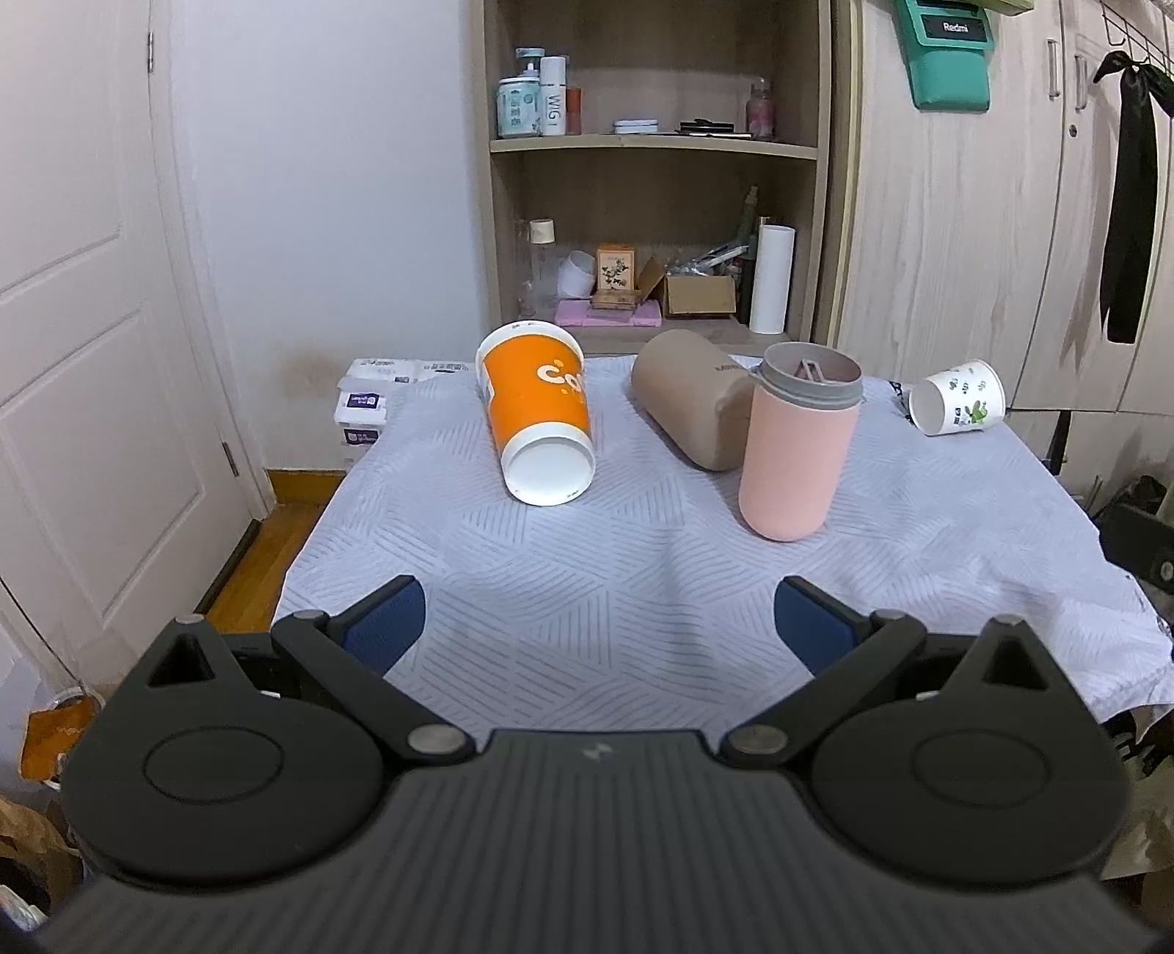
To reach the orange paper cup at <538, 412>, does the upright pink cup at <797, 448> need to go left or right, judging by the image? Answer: left
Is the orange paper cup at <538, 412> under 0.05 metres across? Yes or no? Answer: no
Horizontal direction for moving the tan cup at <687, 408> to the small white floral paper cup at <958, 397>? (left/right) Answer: right
